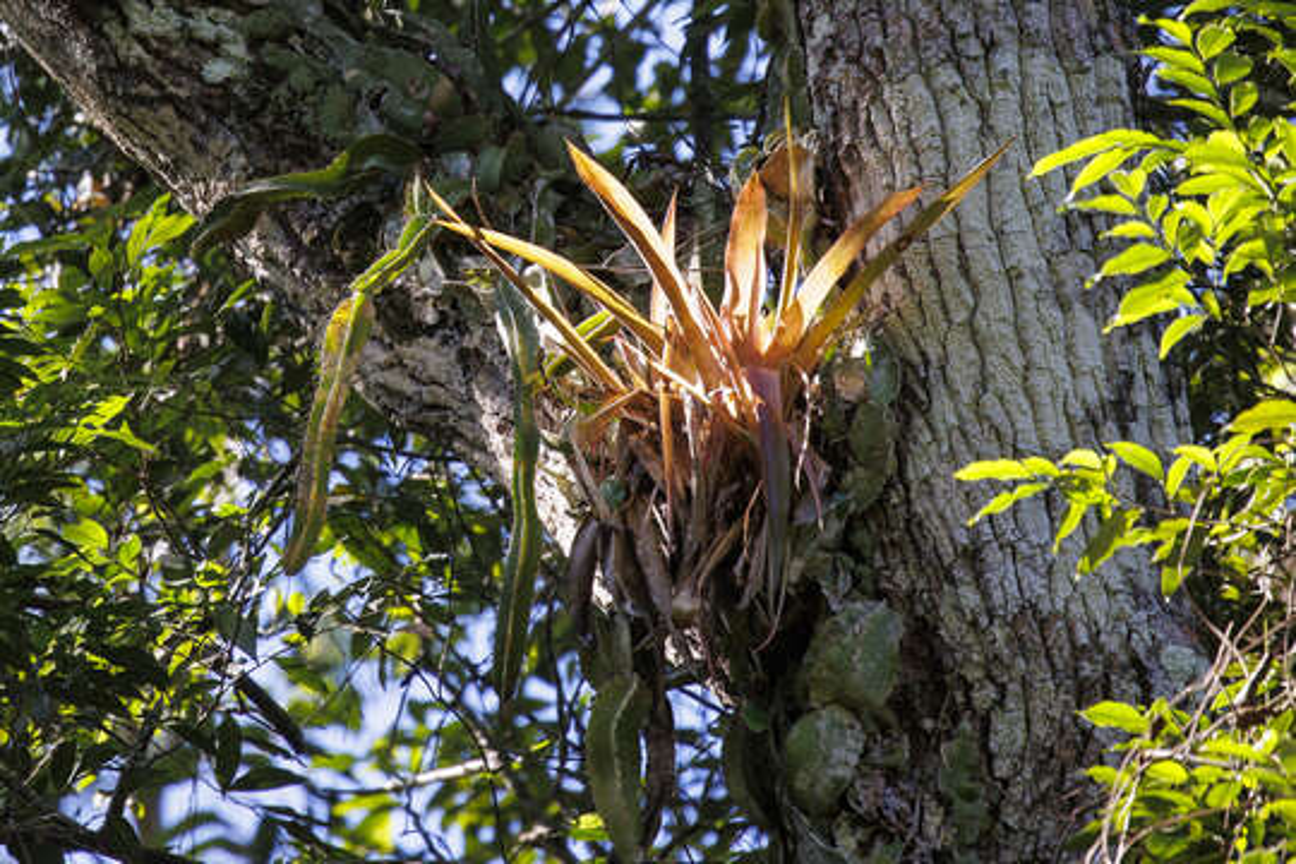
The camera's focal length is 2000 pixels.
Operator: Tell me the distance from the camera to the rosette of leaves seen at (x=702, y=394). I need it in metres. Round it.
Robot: 2.5 m
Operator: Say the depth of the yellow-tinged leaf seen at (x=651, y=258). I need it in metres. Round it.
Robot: 2.6 m
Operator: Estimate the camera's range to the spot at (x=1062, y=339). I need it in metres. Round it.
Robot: 2.6 m
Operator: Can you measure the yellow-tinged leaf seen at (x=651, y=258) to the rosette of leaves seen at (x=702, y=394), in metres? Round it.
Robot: 0.2 m
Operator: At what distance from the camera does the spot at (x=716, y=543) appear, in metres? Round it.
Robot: 2.5 m
